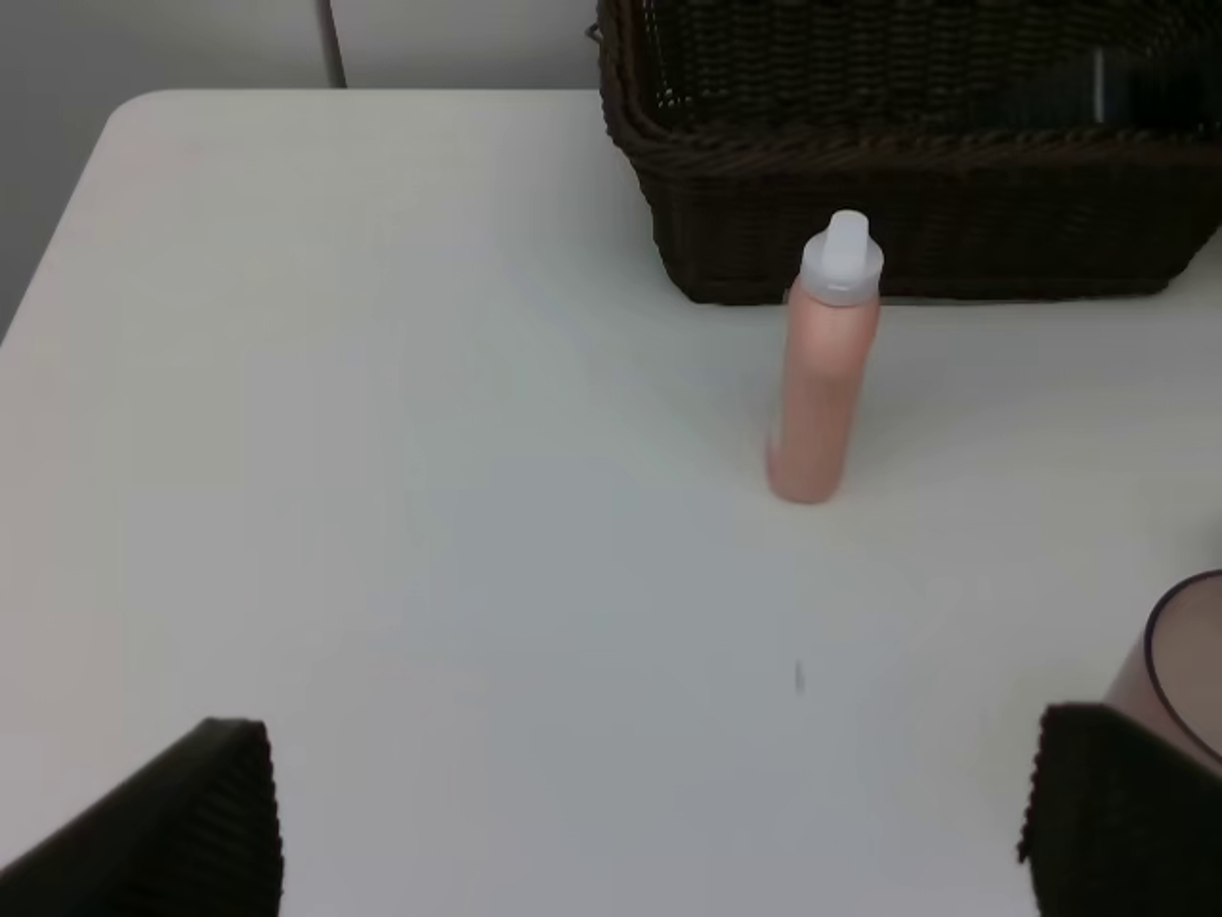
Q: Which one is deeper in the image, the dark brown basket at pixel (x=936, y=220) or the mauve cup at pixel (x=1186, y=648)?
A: the dark brown basket
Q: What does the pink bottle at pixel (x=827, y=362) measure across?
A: 2.8 centimetres
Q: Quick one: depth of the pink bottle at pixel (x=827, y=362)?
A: 40.7 centimetres
